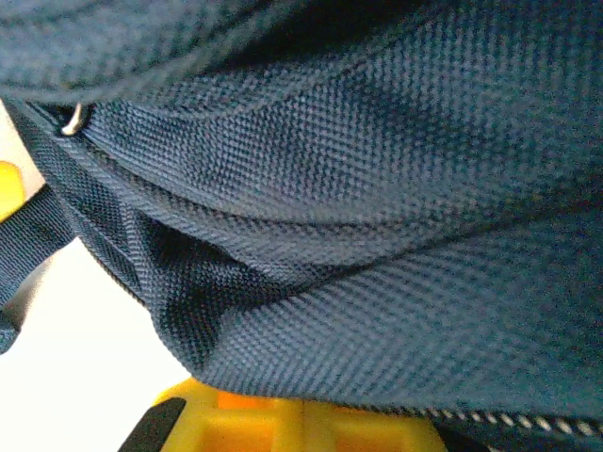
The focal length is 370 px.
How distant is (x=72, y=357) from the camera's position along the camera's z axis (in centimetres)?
14.6

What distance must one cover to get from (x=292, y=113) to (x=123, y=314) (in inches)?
4.12

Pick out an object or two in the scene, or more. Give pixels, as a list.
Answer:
- small metal ring [75,118]

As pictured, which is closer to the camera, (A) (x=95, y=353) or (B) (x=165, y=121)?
(B) (x=165, y=121)

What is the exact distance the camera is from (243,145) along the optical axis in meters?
0.07

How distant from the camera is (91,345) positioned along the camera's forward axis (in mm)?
140

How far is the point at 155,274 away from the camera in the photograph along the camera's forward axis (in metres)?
0.07

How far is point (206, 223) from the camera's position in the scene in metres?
0.07

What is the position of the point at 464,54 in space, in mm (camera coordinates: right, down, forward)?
(24, -25, 53)

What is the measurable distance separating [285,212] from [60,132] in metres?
0.06

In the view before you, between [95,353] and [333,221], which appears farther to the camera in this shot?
[95,353]

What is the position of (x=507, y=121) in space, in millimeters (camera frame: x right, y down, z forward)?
(29, -14, 50)

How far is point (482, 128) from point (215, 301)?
0.180ft

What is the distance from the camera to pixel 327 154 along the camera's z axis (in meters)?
0.06

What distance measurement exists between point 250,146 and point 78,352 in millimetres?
127

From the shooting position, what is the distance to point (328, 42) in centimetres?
6.2

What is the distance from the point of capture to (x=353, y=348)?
53 mm
